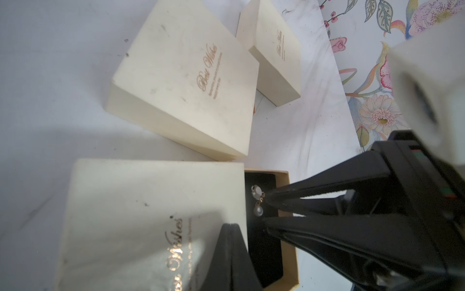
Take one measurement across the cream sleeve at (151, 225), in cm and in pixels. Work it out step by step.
Physical size ≈ 8.4 cm
Endpoints: (64, 225), (246, 225)
Size in the image = 246 - 64 = 182 px
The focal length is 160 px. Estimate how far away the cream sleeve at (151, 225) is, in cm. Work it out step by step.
Distance = focal length × physical size / size in the image = 160 × 8.4 / 182 = 7.4 cm
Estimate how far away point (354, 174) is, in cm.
10.0
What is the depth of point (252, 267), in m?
0.07
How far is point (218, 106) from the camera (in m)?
0.11
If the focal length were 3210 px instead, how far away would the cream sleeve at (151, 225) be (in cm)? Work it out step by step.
Distance = focal length × physical size / size in the image = 3210 × 8.4 / 182 = 148.2 cm
